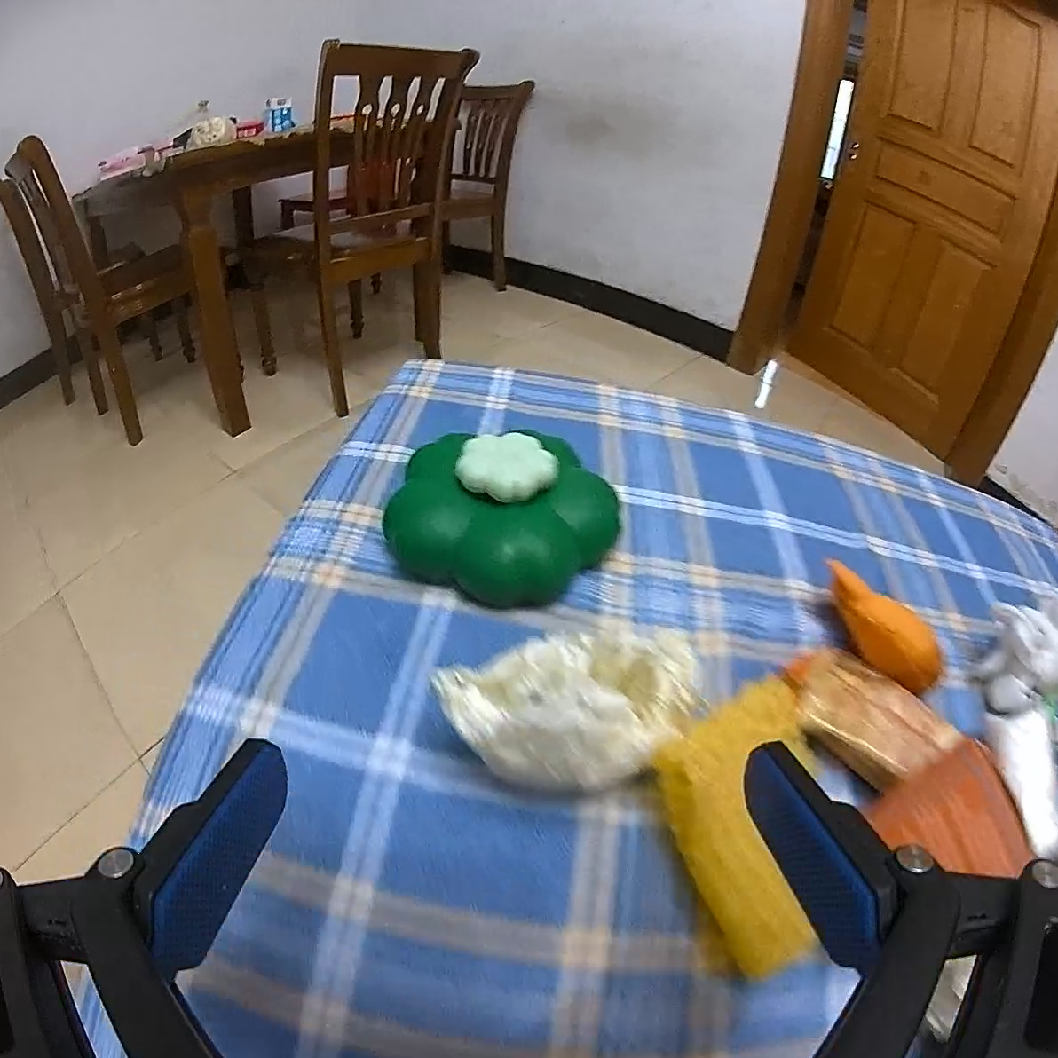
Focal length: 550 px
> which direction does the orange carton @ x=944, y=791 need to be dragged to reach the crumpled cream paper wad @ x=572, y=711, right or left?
left
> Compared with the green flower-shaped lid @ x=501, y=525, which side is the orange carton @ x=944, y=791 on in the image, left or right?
right
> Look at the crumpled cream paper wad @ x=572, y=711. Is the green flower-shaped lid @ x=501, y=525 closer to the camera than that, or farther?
farther
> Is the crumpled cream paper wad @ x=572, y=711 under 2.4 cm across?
no
